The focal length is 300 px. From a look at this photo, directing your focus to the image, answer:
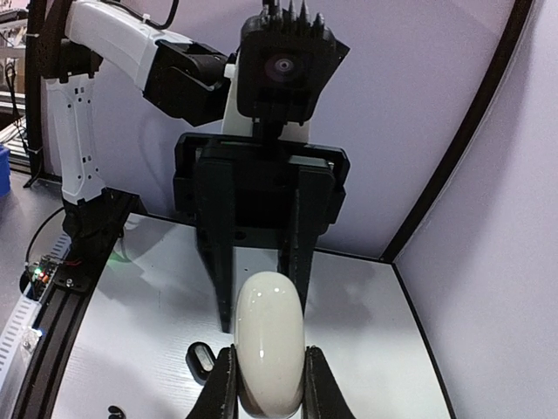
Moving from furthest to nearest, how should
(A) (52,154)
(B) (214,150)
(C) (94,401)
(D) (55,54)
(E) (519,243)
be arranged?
(A) (52,154) → (E) (519,243) → (C) (94,401) → (D) (55,54) → (B) (214,150)

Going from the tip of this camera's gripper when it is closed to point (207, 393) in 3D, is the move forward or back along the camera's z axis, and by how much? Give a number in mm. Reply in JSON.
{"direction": "back", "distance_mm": 29}

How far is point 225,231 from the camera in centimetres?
13.5

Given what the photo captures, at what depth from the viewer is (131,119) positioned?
59.2cm

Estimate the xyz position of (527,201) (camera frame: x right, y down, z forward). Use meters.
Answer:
(0.507, -0.018, 0.439)

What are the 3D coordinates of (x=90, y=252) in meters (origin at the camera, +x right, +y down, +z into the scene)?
(-0.335, 0.079, 0.479)

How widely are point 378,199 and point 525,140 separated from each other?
40.3 cm

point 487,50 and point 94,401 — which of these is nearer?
point 94,401

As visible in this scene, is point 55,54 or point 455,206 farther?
point 455,206

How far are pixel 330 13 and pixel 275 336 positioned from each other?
1.923ft

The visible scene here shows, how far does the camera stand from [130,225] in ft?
2.03

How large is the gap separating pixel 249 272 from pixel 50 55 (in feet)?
1.76

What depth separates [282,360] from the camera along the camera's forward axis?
8.3cm

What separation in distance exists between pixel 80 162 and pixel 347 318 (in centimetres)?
58.5

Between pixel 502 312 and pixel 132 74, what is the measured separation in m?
0.70

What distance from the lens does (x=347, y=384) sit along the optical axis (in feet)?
1.52

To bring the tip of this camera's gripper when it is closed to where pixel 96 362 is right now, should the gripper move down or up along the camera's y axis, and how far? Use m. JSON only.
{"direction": "down", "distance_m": 0.179}

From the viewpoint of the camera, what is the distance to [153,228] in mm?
638

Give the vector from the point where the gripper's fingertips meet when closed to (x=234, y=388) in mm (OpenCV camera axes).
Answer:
(-11, -1, -19)

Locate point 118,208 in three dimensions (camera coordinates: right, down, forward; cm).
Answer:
(-36.2, -0.4, 64.3)

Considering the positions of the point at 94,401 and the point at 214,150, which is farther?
the point at 94,401

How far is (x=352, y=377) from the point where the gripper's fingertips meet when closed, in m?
0.49

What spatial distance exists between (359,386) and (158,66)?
0.57 meters

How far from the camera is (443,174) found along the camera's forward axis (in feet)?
2.26

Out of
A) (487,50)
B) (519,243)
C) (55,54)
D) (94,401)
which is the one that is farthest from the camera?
(487,50)

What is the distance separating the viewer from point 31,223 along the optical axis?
0.51 meters

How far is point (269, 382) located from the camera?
0.257 ft
